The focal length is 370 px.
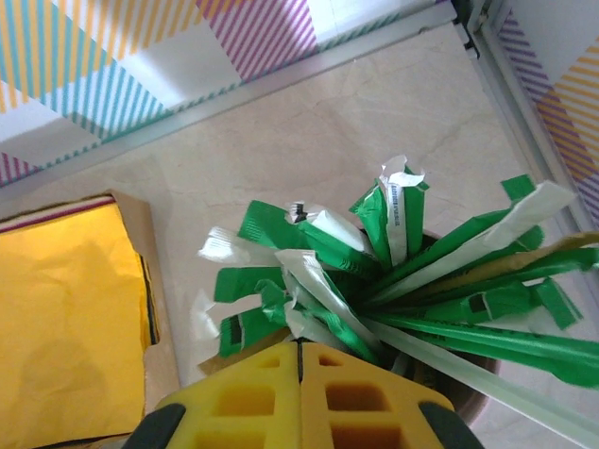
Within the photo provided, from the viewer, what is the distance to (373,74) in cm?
36.1

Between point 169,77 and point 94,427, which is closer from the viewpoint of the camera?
point 94,427

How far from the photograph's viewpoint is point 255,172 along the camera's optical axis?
36.7cm

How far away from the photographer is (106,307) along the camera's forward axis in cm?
33.4

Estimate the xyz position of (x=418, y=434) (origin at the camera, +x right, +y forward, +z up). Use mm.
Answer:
(18, 55, -31)

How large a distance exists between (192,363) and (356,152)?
0.252m

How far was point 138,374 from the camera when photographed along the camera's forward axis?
0.311 meters

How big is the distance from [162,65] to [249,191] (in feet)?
0.467

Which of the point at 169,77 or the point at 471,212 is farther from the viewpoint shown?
the point at 169,77

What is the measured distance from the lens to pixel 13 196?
1.409ft

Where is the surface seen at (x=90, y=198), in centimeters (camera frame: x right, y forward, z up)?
(-19.2, 33.5, 2.4)

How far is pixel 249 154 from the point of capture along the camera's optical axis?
37.1cm

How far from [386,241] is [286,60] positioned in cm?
29.0

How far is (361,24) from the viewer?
1.236 feet

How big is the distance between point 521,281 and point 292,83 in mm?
312

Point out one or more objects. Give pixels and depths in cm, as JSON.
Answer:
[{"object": "green-and-white wrapped sticks", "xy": [375, 271], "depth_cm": 21.3}]

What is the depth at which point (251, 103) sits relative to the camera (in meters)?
0.381

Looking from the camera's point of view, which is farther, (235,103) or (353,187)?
(235,103)
